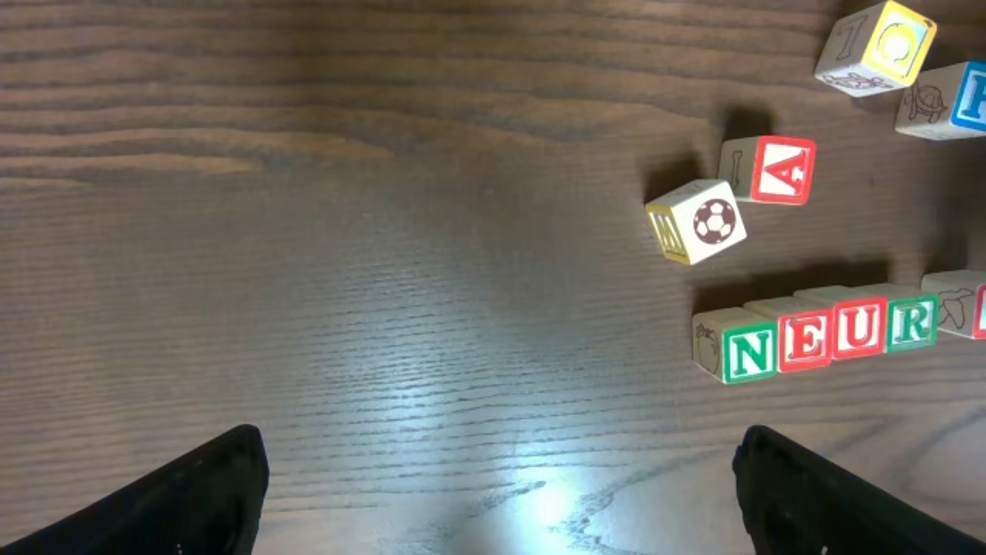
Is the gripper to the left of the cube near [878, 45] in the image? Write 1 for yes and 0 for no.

1

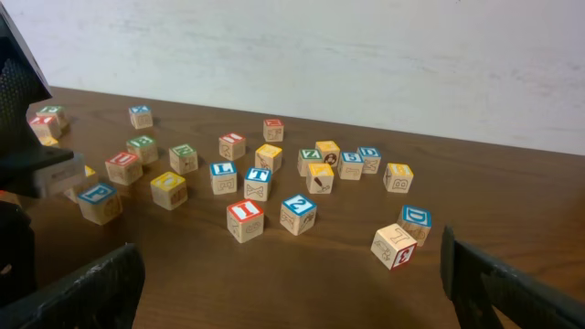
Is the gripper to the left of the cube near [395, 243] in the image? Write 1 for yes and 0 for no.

1

